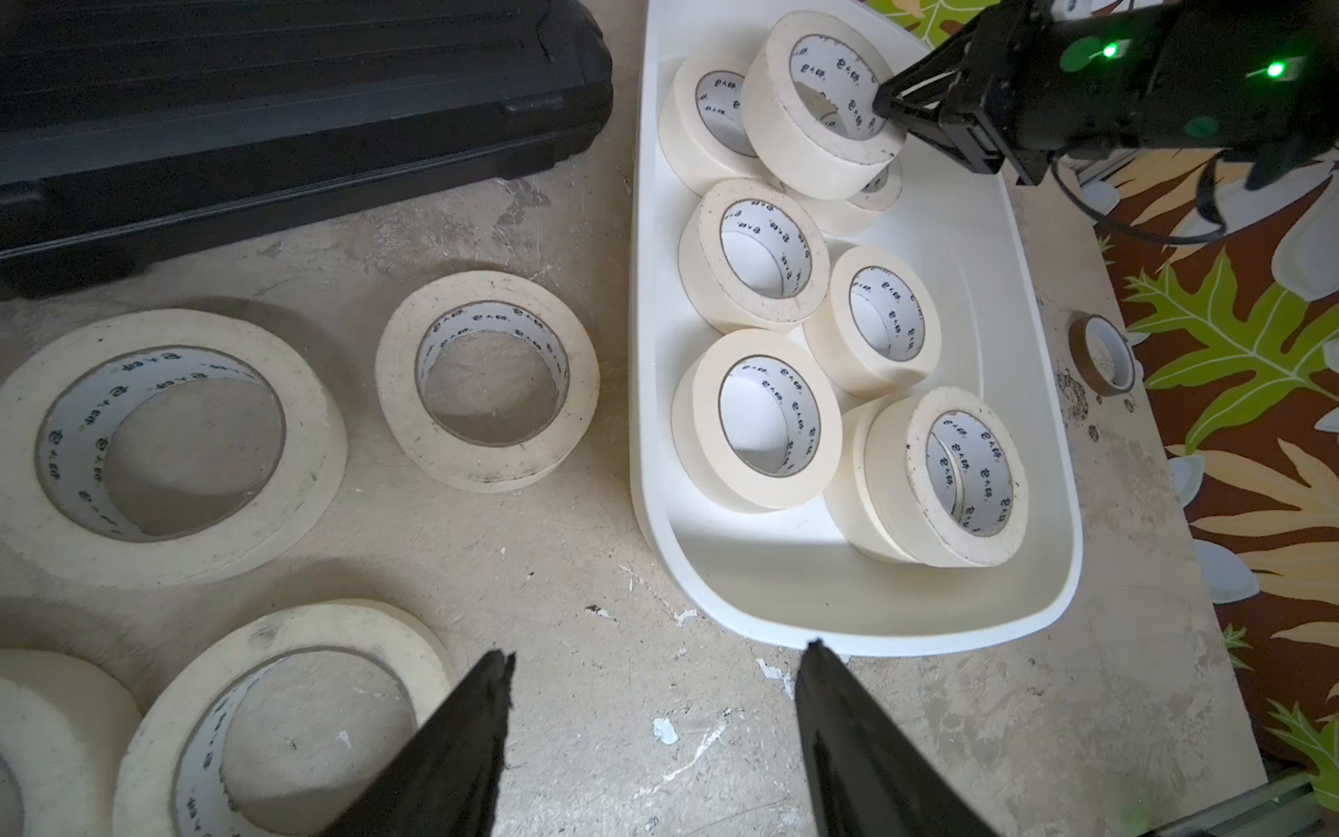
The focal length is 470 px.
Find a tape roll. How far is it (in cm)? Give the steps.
Location: (183, 341)
Edge pixels: (173, 310), (173, 584)
Size in pixels = 584 − 310 = 274 px
Physical size ≈ 11.3 cm
Distance from the camera = focal length × physical size ÷ size in pixels = 470 × 11.3 ÷ 274 = 19.4 cm
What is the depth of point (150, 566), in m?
0.19
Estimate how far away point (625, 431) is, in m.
0.32
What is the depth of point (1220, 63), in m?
0.20
